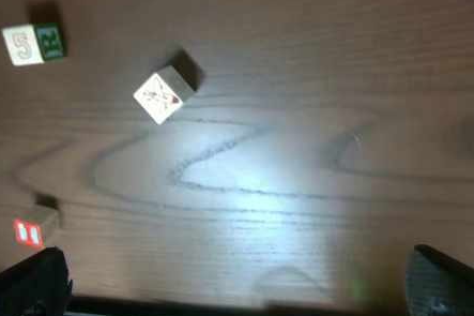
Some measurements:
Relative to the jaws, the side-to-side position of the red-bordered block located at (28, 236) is 212 millimetres left.
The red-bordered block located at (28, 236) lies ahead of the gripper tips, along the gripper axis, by 213 millimetres.
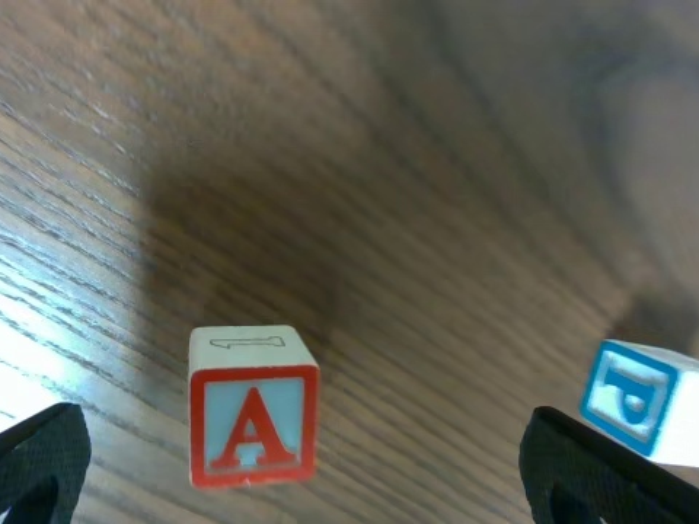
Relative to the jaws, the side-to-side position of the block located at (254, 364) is 10 millimetres left.
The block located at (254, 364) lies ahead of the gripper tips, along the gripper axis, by 15 millimetres.
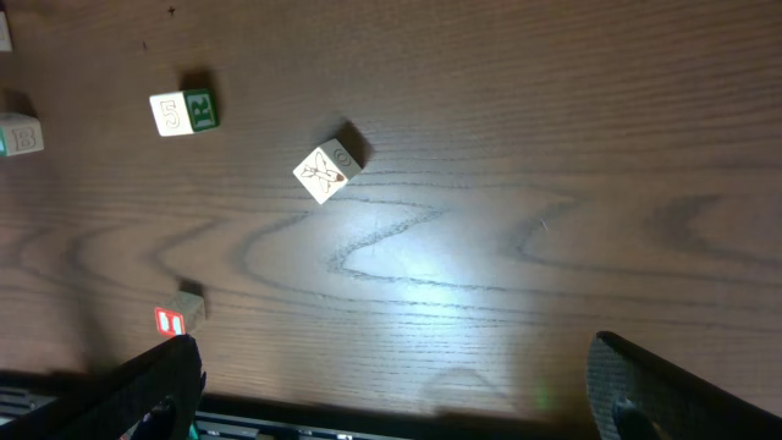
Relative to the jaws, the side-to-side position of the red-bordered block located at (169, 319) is 201 millimetres left.
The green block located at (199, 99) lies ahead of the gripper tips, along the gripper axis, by 227 millimetres.
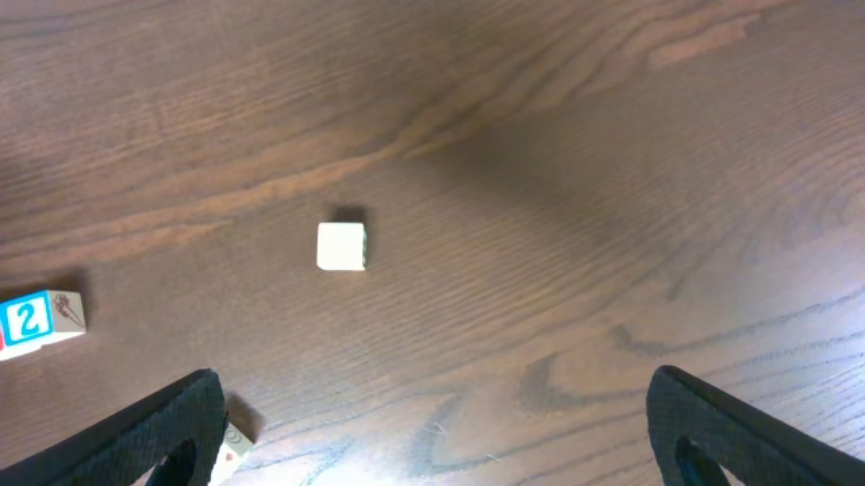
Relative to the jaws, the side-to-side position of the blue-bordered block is 260 millimetres left.
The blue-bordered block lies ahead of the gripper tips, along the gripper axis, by 161 millimetres.
